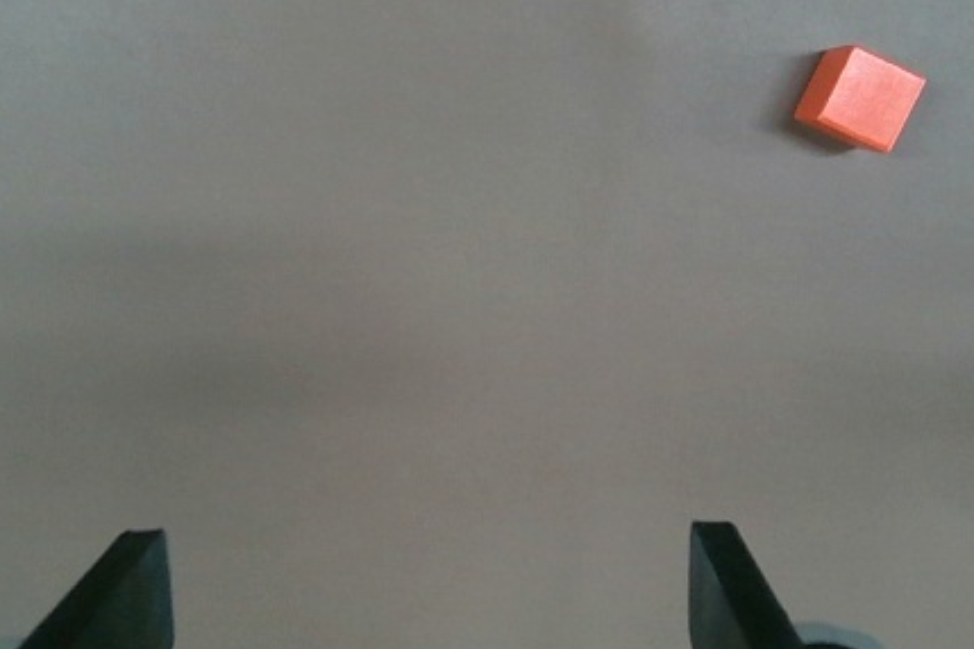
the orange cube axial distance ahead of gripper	37 centimeters
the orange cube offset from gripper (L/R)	23 centimeters right
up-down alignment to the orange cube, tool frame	10 centimeters up
